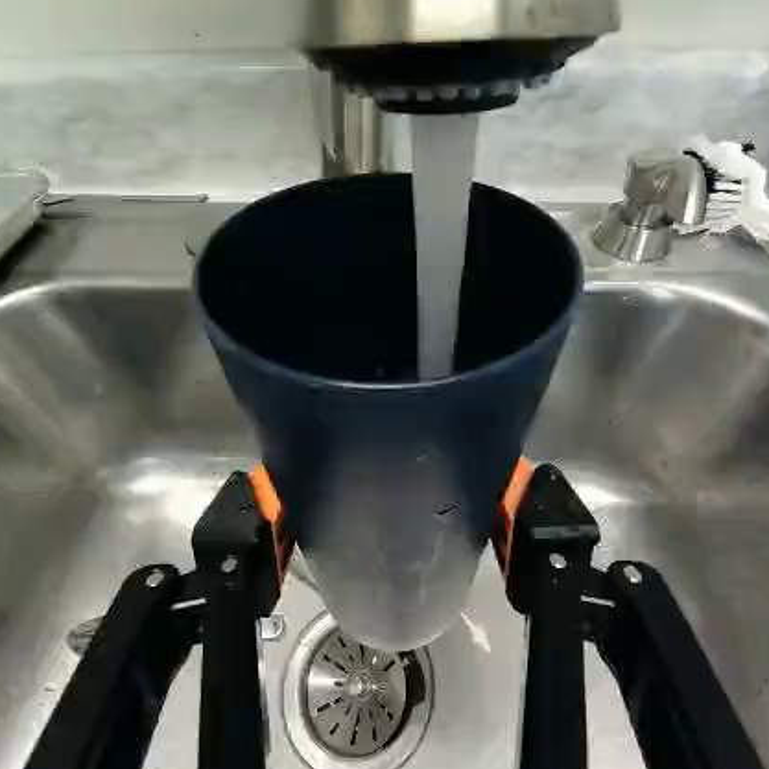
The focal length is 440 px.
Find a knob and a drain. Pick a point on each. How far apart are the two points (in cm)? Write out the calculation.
Knob: pixel (637, 211), depth ≈ 30.0 cm
Drain: pixel (356, 696), depth ≈ 32.5 cm
Difference across the image ≈ 40.2 cm
Depth difference = 32.5 - 30.0 = 2.5 cm
Straight-line distance = √(difference across the image² + depth difference²) = √(40.2² + 2.5²) = 40.3 cm
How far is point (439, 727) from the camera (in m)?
0.31
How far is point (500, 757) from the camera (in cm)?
30.0
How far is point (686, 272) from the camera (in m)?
0.30
